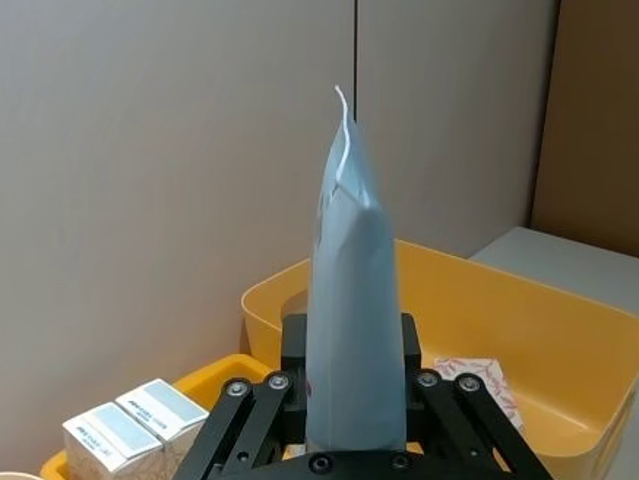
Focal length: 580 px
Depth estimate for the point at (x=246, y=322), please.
48.3 cm.
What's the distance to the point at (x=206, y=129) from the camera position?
43.4 cm.
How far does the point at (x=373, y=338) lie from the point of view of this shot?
13.3 cm.
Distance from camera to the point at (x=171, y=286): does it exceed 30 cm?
Yes.
